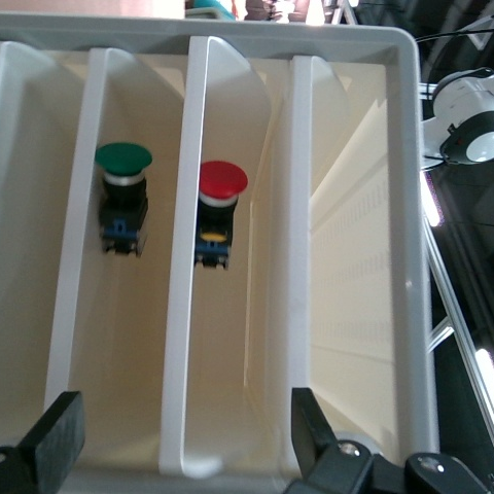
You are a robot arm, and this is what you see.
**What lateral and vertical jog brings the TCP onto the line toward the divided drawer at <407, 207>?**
121 mm right, 82 mm up

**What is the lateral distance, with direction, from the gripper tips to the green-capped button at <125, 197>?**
51 mm left

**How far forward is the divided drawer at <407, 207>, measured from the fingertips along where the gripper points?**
73 mm

